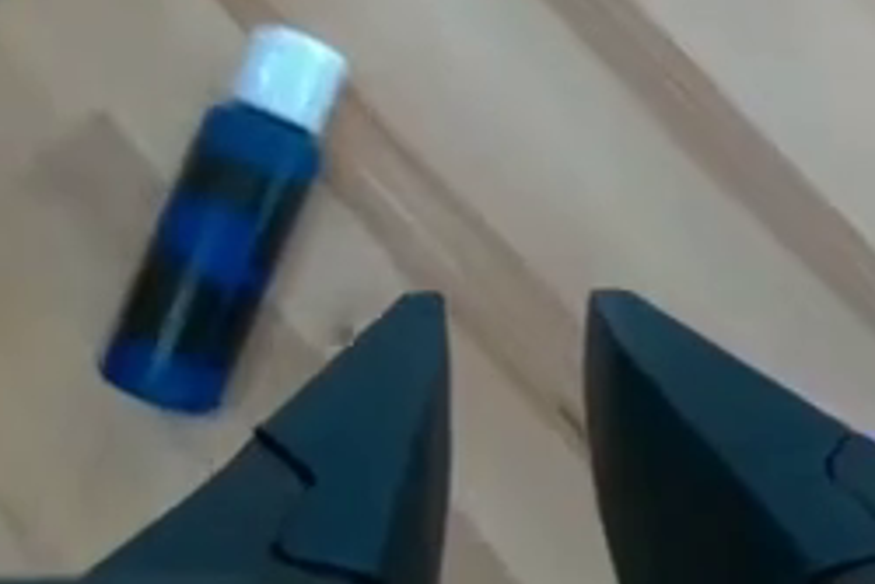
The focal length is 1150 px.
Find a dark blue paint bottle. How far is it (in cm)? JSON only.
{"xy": [253, 152], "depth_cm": 28.7}
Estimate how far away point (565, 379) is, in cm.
30.7
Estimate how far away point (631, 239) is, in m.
0.31
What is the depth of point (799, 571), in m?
0.06
